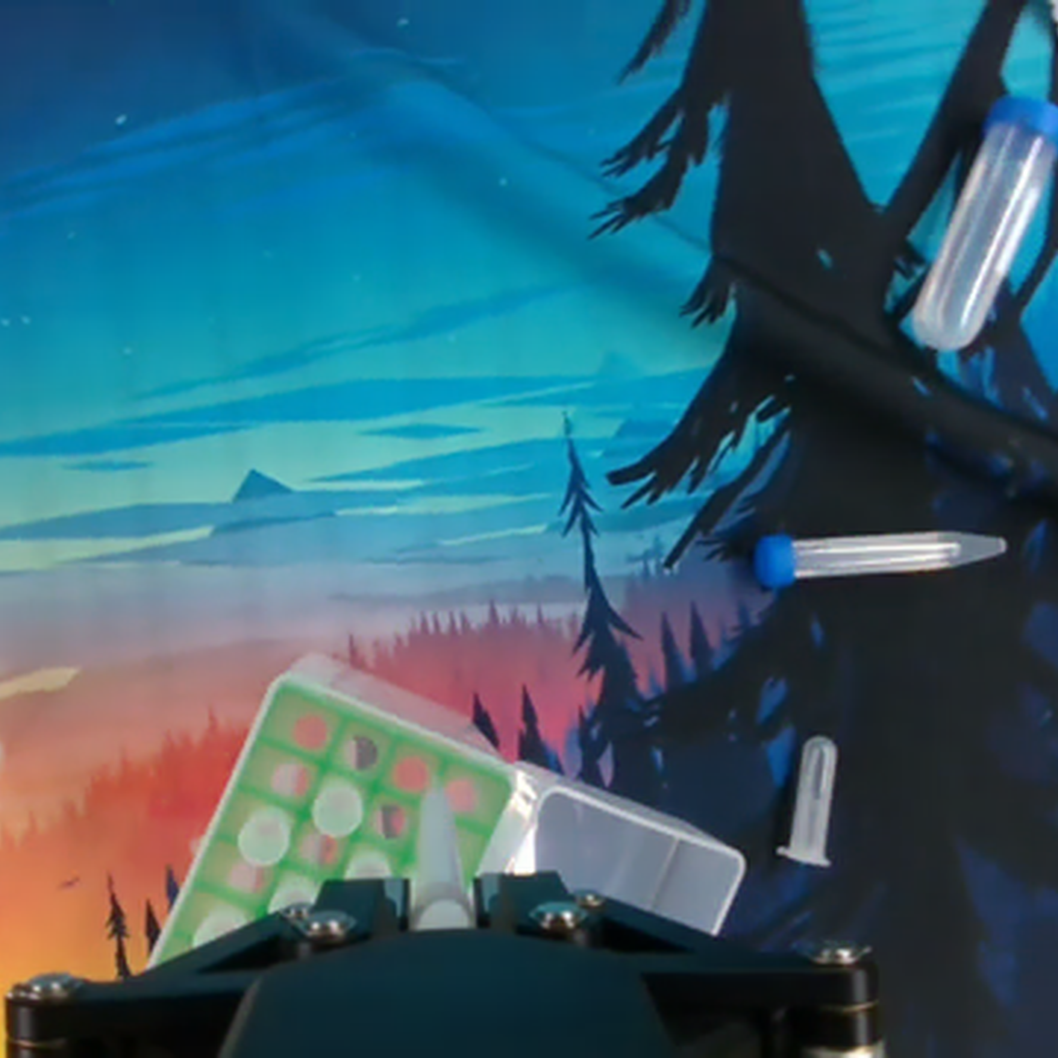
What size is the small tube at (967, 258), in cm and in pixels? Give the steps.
True span ≈ 10.8 cm
Edges: (926, 345), (1044, 101)
Apparent span = √((1044 - 926)² + (345 - 101)²) = 271 px
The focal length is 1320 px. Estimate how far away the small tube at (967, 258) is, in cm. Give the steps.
Depth = focal length · true span / apparent span = 1320 · 10.8 / 271 = 52.6 cm
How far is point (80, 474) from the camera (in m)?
0.555
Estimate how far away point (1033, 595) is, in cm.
57.8
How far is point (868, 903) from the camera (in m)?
0.578
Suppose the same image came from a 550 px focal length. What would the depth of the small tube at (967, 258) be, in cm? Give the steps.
Depth = focal length · true span / apparent span = 550 · 10.8 / 271 = 21.9 cm
